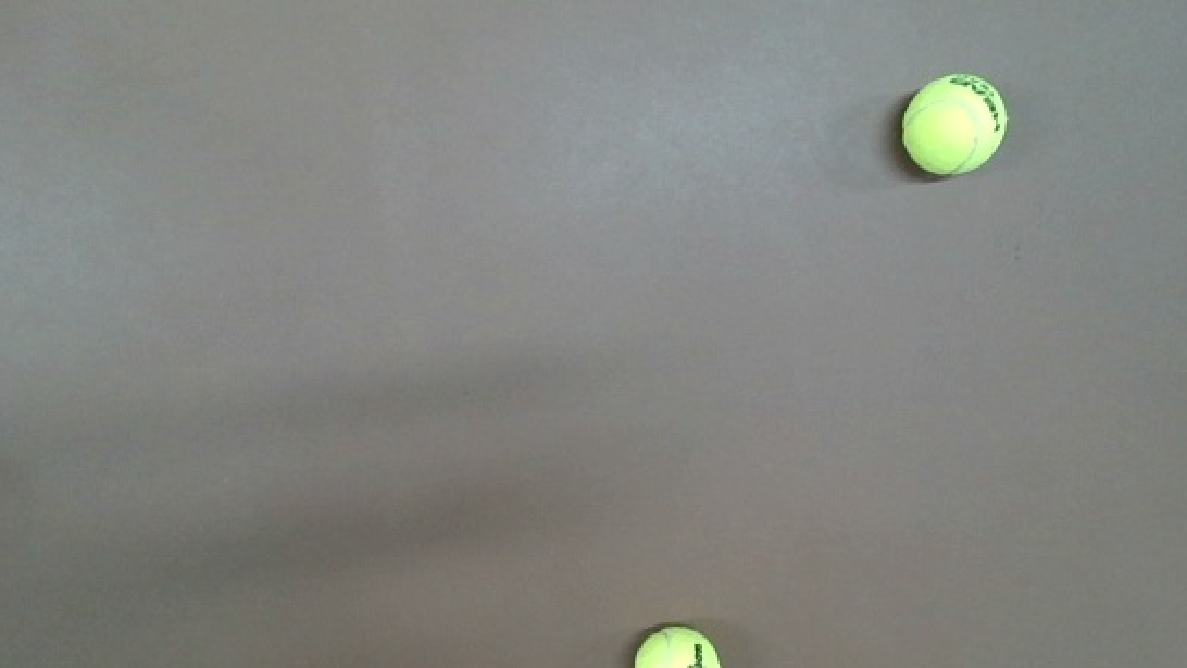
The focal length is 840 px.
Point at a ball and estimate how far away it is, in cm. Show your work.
Position in the image: (957, 116)
Opposite edges: (933, 81), (976, 167)
Apparent span = √((976 − 933)² + (167 − 81)²) = 96 px
Actual span ≈ 6.5 cm
Depth = focal length × actual span / apparent span = 840 × 6.5 / 96 = 56.9 cm
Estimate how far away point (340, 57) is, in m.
0.597
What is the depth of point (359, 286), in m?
0.632
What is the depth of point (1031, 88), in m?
0.606
